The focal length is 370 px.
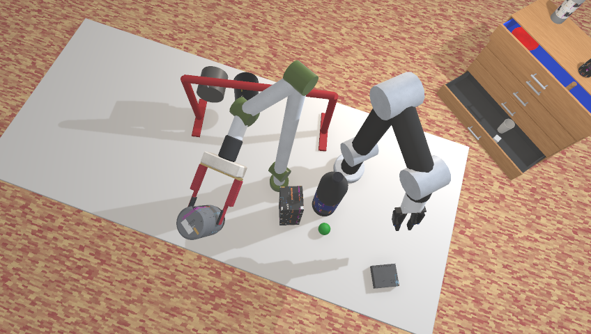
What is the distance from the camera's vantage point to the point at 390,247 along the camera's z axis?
4.300ft

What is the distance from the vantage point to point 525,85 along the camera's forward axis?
2243 millimetres

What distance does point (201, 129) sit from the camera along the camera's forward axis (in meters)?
1.417

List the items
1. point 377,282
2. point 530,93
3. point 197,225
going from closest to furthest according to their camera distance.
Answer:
1. point 197,225
2. point 377,282
3. point 530,93

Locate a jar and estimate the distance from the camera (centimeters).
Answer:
(198, 221), 88.7 centimeters

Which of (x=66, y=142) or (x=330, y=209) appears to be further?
(x=66, y=142)

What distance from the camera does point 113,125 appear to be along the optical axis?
1.411m

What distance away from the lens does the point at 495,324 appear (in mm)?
2134

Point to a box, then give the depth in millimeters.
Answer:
(384,275), 1247 millimeters

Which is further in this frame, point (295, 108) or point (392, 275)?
point (392, 275)

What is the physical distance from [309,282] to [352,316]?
39.56 inches

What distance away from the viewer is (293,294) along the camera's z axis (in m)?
2.127

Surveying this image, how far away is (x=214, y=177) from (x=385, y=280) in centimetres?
69.5

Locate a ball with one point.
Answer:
(324, 229)

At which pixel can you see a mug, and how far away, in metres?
(211, 90), 1.240 metres

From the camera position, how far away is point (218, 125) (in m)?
1.436

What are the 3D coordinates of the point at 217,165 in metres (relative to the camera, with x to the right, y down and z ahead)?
(-0.192, -0.003, 0.924)

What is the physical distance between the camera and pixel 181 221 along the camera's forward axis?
0.897m

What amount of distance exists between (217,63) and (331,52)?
1389 mm

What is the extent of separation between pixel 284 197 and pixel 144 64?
0.862 m

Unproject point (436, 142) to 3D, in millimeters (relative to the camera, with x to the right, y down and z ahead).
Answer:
(553, -94, 1464)
